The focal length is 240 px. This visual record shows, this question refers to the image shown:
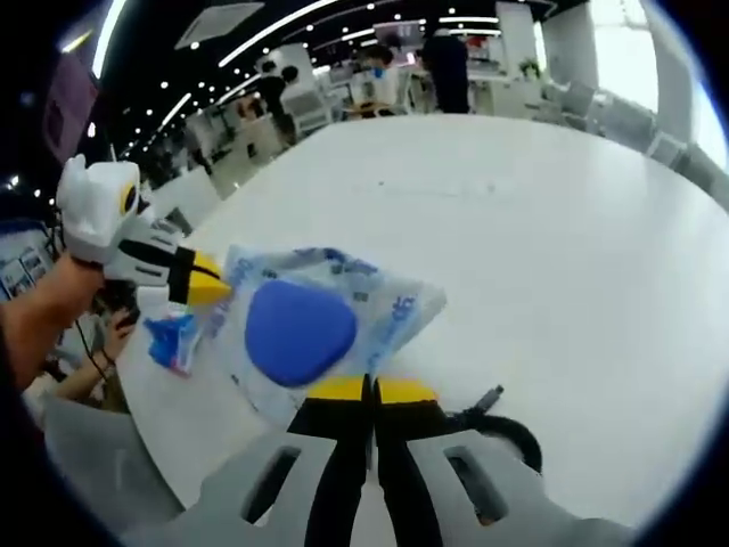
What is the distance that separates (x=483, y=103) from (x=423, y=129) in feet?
7.82

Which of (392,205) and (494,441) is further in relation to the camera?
(392,205)

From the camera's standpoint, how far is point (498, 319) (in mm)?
204

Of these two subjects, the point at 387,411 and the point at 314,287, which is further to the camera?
the point at 314,287

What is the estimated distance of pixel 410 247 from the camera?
0.30m

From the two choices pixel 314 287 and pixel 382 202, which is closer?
pixel 314 287

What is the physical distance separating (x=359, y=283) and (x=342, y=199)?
0.983ft

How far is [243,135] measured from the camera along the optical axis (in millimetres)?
4036

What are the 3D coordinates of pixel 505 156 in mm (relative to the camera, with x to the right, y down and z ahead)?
(295, -244, 423)

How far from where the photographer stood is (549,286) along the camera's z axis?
0.21 meters

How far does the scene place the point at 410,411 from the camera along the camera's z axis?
0.07m

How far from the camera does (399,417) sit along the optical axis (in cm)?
7.2

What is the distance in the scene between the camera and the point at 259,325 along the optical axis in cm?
17.5

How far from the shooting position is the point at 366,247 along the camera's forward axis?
31.7 centimetres

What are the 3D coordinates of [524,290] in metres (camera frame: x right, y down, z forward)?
(0.163, 0.022, 0.216)

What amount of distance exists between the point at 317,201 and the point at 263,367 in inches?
14.11

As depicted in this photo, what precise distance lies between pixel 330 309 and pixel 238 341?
0.321 feet

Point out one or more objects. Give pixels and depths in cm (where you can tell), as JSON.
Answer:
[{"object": "black cable", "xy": [501, 427]}, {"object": "blue-printed plastic bag", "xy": [393, 310], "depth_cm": 13.7}]
